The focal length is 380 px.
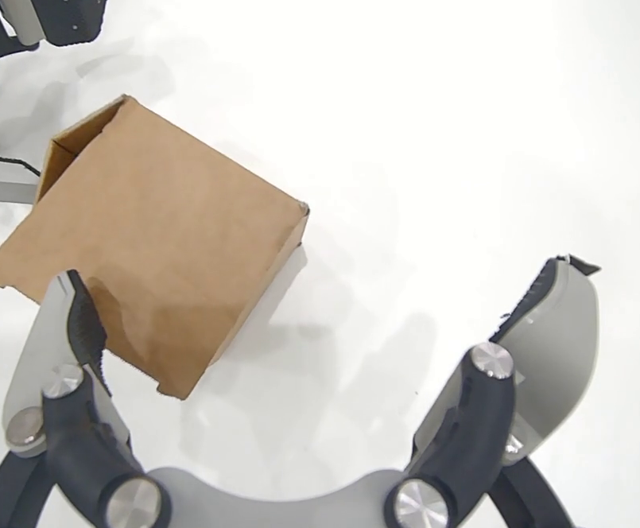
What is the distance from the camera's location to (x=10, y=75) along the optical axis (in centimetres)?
21.6

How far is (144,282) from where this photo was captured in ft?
0.408

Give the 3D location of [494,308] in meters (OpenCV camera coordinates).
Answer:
(0.095, 0.024, 0.217)

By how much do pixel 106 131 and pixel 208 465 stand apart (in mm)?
172

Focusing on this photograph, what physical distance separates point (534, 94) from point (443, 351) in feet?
0.547

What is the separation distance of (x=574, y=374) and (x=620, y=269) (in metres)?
0.192

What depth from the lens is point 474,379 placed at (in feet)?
0.258

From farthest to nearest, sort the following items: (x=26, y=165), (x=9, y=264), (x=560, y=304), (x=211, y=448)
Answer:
1. (x=211, y=448)
2. (x=26, y=165)
3. (x=9, y=264)
4. (x=560, y=304)

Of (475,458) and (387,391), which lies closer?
(475,458)

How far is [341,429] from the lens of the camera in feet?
0.676

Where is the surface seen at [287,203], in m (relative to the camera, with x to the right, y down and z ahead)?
(-0.014, -0.023, 0.138)

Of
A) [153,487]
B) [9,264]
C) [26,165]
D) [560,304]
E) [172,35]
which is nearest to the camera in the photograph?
[153,487]

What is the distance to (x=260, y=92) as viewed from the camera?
22.3 cm

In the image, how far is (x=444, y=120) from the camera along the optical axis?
22.7cm

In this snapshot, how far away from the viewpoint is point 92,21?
19.3cm

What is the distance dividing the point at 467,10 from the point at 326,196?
0.511 ft

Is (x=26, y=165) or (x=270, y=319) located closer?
(x=26, y=165)

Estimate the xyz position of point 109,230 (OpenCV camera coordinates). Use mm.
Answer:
(-72, -12, 123)

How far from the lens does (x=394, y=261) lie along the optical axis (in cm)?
21.7

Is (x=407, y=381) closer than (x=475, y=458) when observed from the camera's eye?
No

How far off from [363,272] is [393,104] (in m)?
0.103

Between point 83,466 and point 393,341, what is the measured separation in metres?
0.169

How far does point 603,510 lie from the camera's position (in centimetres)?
20.9
